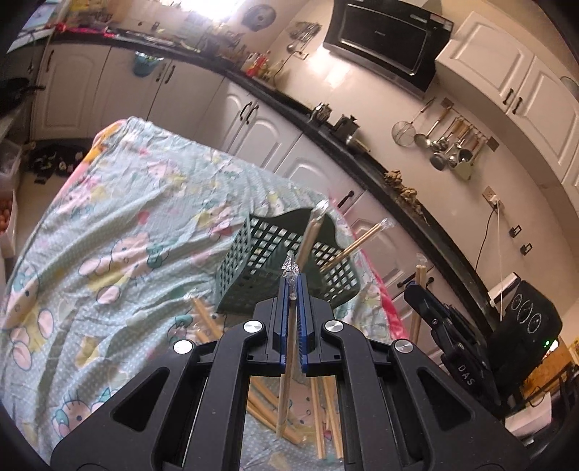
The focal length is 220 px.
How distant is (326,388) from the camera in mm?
268

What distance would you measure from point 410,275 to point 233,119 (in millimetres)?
1235

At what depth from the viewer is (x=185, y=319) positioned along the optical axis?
0.237m

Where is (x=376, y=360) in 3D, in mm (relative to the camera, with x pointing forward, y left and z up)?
(62, -29, -44)

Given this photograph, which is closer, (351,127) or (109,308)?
(109,308)

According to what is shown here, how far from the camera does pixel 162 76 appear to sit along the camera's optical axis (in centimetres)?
92.1

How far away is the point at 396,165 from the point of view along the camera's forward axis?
119.5 centimetres

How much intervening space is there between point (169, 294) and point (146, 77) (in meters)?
1.313

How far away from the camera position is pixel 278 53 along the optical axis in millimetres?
1540

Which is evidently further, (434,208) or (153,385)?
(434,208)

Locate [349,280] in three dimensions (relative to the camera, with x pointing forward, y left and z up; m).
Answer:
(0.318, -0.089, -0.073)

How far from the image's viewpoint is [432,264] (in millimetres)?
674

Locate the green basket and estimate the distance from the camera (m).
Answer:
(253, 268), 0.227 m

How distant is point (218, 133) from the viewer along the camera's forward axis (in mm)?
1293

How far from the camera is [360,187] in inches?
31.95

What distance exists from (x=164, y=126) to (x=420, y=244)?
159.8 centimetres

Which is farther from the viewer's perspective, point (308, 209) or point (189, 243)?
point (189, 243)

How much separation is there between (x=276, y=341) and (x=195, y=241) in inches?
11.52
